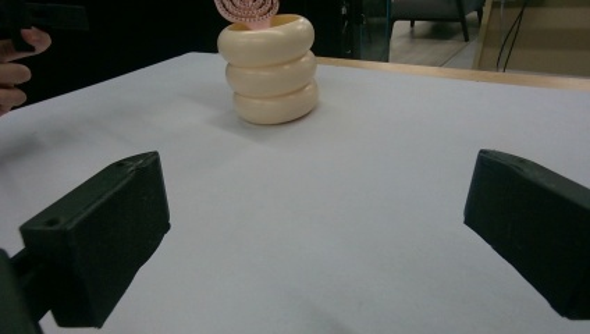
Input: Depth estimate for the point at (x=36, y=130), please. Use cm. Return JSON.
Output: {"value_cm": 41}
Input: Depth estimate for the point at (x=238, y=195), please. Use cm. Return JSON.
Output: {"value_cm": 24}
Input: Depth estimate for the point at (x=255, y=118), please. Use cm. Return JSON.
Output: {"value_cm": 33}
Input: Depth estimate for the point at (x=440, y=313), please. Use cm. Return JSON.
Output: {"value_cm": 15}
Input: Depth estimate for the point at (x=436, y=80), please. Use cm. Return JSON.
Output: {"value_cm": 39}
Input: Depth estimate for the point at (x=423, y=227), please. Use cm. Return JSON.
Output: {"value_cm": 19}
